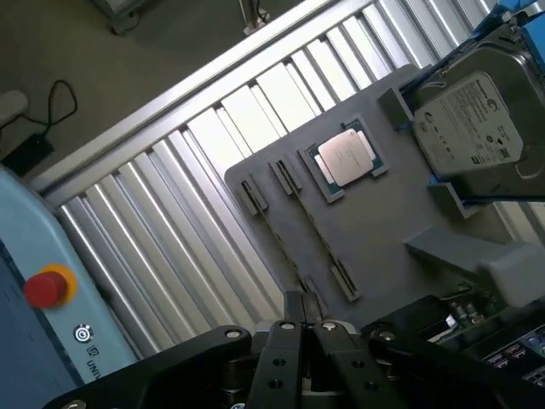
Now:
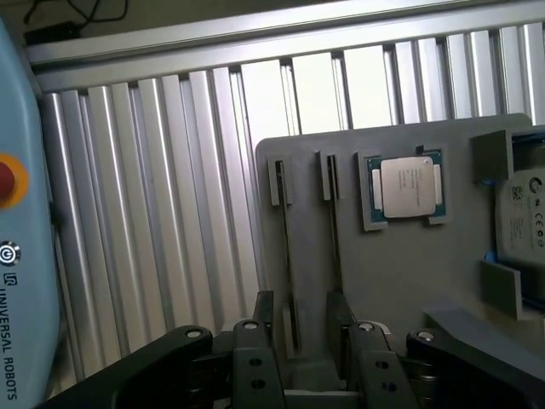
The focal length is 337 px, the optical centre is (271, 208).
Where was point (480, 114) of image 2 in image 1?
[377, 78]
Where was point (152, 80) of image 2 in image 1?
[128, 164]
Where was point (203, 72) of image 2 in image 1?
[162, 141]
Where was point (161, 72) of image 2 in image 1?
[131, 155]
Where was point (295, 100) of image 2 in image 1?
[237, 131]
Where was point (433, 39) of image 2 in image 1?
[317, 40]
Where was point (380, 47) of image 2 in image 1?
[281, 63]
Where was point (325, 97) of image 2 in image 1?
[258, 118]
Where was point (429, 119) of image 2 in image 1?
[341, 99]
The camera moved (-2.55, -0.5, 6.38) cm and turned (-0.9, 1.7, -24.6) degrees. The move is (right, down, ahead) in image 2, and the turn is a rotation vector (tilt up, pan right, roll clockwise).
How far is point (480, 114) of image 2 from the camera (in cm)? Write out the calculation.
Same point in image 1: (377, 78)
Lens distortion: small
Corrected for the turn = (377, 78) rotated by (0.9, -1.7, 24.6) degrees = (412, 127)
Parallax in x = 412 - 480 = -68 px
Pixels from centre = 412 - 271 = 141 px
Depth = (focal length * move right - pixels from centre * move ahead) / parallax = (337 * (-2.55) - 141 * 6.38) / (-68) = (-859.35 - 899.58) / (-68) = -1758.93 / (-68) = 25.9 cm
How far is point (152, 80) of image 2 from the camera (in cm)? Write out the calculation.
Same point in image 1: (128, 164)
Lens distortion: small
Corrected for the turn = (128, 164) rotated by (0.9, -1.7, 24.6) degrees = (149, 100)
Parallax in y = 100 - 80 = 20 px
Pixels from centre = 100 - 208 = -108 px
Depth = (focal length * move down - pixels from centre * move ahead) / parallax = (337 * (-0.5) - (-108) * 6.38) / 20 = (-168.5 - (-689.04)) / 20 = 520.54 / 20 = 26.0 cm
